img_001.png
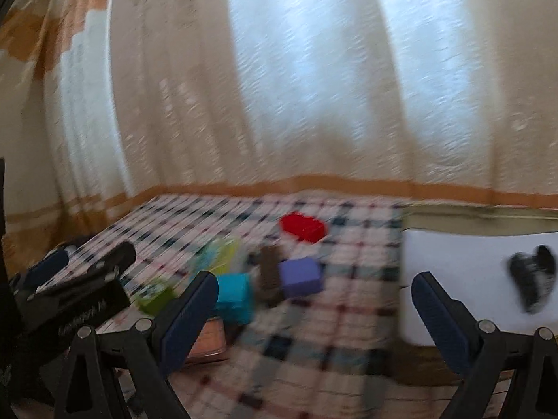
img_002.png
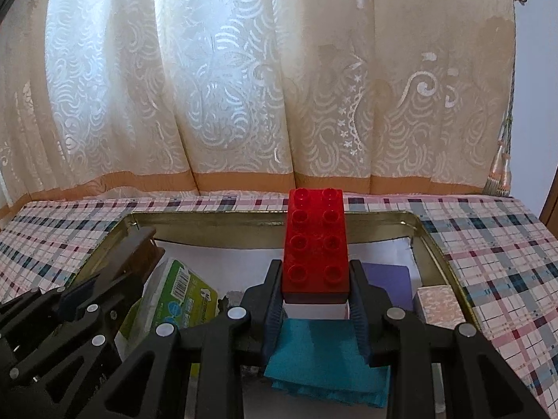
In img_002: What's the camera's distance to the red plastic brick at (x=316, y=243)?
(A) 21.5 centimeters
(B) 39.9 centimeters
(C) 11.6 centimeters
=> (C) 11.6 centimeters
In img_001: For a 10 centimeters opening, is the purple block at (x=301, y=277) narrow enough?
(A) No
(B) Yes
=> (B) Yes
